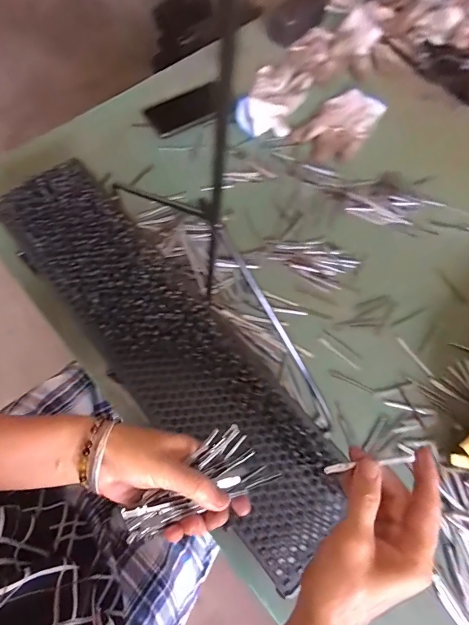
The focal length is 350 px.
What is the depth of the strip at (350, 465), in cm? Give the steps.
Edges: (323, 471), (414, 457)
True span ≈ 7.4 cm
Apparent span = √((414 - 323)² + (471 - 457)²) = 92 px
Depth = focal length · true span / apparent span = 350 · 7.4 / 92 = 28.2 cm
